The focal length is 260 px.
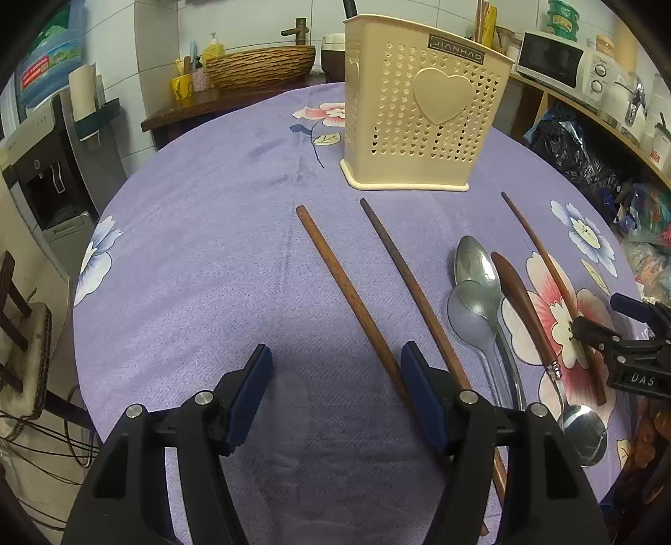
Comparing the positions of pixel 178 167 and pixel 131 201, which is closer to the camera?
pixel 131 201

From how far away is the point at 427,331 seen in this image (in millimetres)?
138

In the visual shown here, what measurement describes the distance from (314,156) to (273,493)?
0.291 m

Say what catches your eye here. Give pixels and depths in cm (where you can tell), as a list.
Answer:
- wooden-handled spoon [520, 302]: 14.4 cm
- water dispenser [50, 176]
- microwave [554, 59]
- grey spoon [467, 313]: 13.3 cm
- woven basket [260, 67]: 53.9 cm
- metal spoon [474, 260]: 15.0 cm

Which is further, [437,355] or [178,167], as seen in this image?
[178,167]

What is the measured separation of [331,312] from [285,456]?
0.081 meters

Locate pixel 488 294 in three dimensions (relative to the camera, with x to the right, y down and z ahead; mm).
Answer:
(94, 8, 139)

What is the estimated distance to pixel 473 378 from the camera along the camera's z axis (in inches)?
4.75

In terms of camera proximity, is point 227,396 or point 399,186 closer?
point 227,396

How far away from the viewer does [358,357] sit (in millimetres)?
128

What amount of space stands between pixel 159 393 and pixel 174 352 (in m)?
0.025

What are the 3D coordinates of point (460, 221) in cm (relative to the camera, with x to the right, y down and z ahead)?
(10.9, -5.2, 20.4)

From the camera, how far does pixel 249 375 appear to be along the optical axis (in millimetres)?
89

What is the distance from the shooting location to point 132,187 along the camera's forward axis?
229 mm

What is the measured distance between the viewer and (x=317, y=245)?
6.81 inches

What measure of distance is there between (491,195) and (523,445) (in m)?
0.272

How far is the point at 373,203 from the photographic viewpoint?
0.686 ft

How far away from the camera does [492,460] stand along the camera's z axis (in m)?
0.044
